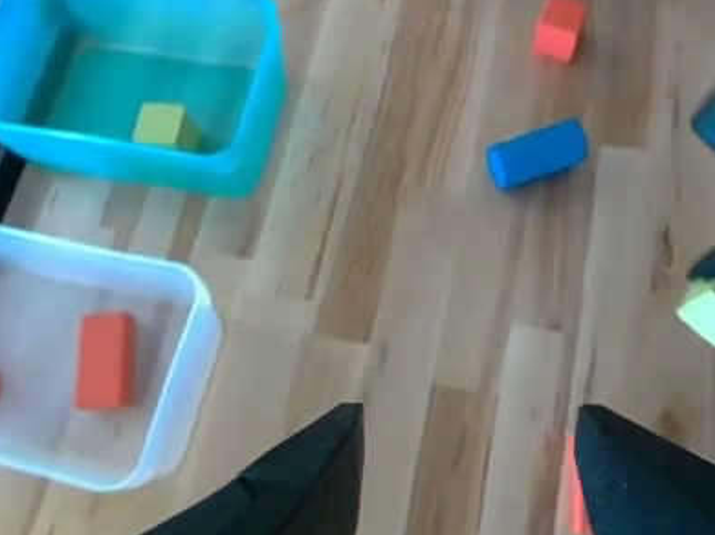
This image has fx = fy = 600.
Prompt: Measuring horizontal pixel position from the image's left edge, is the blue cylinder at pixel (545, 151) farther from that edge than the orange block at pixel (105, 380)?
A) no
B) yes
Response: B

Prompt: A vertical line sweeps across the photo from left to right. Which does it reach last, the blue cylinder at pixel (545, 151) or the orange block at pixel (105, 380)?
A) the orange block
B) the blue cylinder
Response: B

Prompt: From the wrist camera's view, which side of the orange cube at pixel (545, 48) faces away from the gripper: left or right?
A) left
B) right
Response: B

